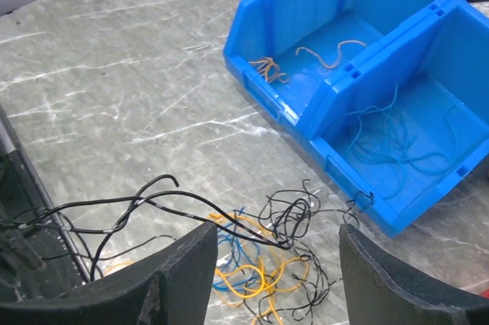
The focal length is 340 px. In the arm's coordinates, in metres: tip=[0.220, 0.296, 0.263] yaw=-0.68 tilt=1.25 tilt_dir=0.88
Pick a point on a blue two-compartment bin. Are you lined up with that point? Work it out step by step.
Blue two-compartment bin: at (399, 117)
Spot straight below the gripper: (283, 286)
Gap right in the image ≈ 0.156 m
Gap up in the image ≈ 0.219 m
Image right, in the arm's axes = (cos(yaw), sin(yaw)) = (cos(-0.68), sin(-0.68)) = (0.778, -0.629)
Image up, in the arm's axes = (-sin(yaw), cos(yaw)) = (0.629, 0.778)
Move = gap right × image right + gap up × image up = 0.156 × (0.778, -0.629) + 0.219 × (0.629, 0.778) = (0.259, 0.072) m
Goal = tip + move = (0.220, 0.296) + (0.259, 0.072) = (0.479, 0.368) m
Distance to move = √(0.259² + 0.072²) = 0.269 m
Lined up (within 0.02 m)? 0.269 ≥ 0.02, so no
